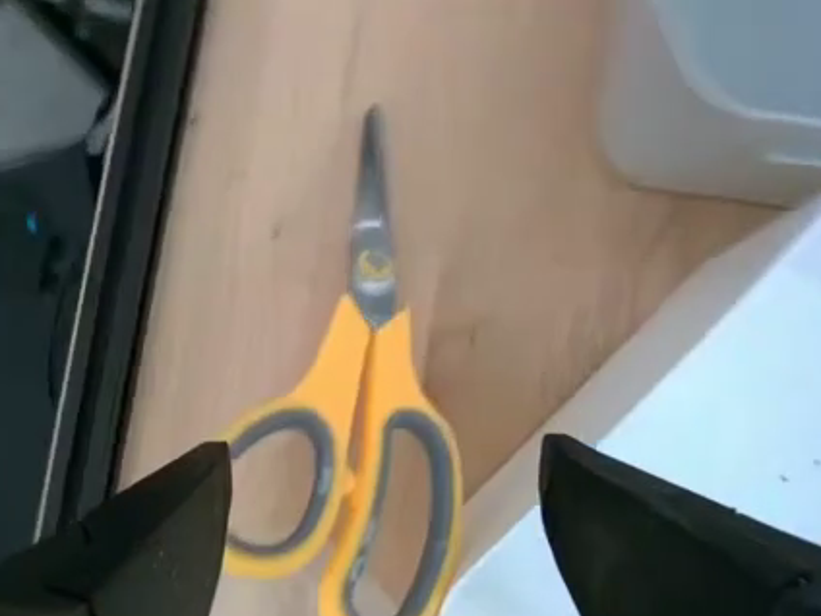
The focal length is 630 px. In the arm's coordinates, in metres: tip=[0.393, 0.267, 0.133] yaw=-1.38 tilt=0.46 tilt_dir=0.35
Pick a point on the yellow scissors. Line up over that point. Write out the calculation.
Yellow scissors: pixel (359, 458)
Spot straight below the gripper: (379, 445)
Gap right in the picture ≈ -0.006 m
Gap up in the picture ≈ -0.003 m
Picture right, in the arm's axes = (cos(yaw), sin(yaw)) = (cos(-1.38), sin(-1.38)) = (0.190, -0.982)
Picture up, in the arm's axes = (-sin(yaw), cos(yaw)) = (0.982, 0.190)
Move = gap right * picture right + gap up * picture up = -0.006 * (0.190, -0.982) + (-0.003) * (0.982, 0.190) = (-0.004, 0.005) m
Goal = tip + move = (0.393, 0.267) + (-0.004, 0.005) = (0.389, 0.272) m
Distance to move = sqrt((-0.004)^2 + 0.005^2) = 0.006 m
Lined up before the move (within 0.02 m)? 0.006 < 0.02, so yes
